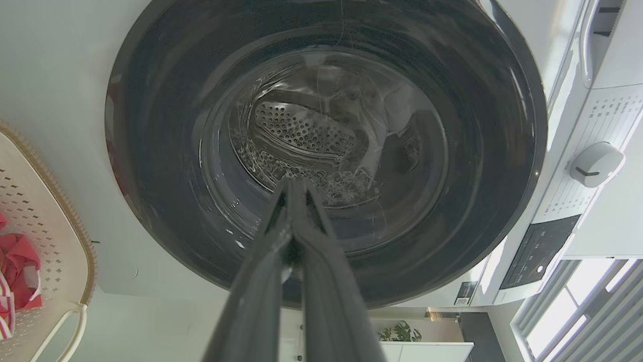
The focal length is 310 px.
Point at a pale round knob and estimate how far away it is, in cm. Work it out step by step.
Position in the image: (596, 164)
Opposite edges: (583, 150), (609, 178)
Span in the image = √((609 − 583)² + (178 − 150)²) = 38 px
Actual span ≈ 4.4 cm
Depth = focal length × actual span / span in the image = 310 × 4.4 / 38 = 35.9 cm
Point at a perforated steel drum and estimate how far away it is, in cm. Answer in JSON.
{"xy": [302, 131], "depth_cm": 40.5}
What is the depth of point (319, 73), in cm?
34.3
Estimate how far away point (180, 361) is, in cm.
110.1
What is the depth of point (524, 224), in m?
0.432
